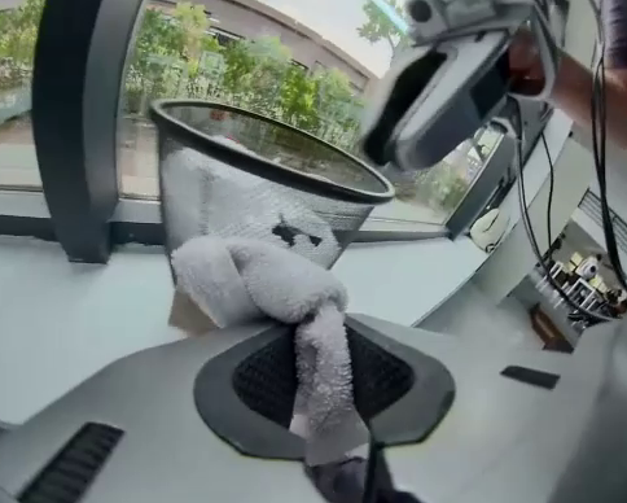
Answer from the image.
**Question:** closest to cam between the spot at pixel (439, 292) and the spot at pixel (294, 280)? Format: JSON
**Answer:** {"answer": "spot at pixel (294, 280)"}

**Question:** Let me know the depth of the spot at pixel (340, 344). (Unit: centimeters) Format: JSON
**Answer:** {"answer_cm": 8.5}

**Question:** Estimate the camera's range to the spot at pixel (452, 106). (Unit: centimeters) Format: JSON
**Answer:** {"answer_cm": 6.3}

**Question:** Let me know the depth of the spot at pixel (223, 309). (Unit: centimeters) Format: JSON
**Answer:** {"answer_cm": 9.3}

